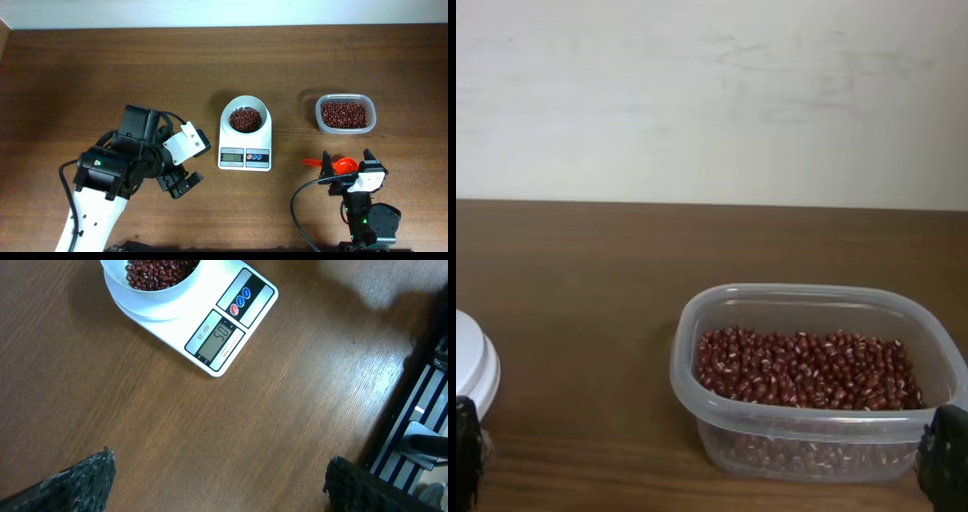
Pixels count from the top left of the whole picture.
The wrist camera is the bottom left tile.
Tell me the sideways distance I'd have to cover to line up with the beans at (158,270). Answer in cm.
left 8.1 cm
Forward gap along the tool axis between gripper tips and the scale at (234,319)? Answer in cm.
approximately 24.6 cm
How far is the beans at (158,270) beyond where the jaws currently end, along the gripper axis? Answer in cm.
approximately 23.7 cm
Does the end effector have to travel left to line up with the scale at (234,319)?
no
